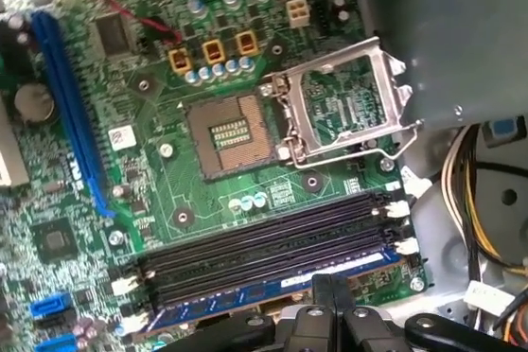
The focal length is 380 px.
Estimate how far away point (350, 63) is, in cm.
20.6
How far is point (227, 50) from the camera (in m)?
0.203
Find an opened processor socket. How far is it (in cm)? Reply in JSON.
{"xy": [227, 132], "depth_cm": 20.6}
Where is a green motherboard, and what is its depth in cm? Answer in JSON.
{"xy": [311, 95], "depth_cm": 20.7}
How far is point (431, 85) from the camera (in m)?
0.162
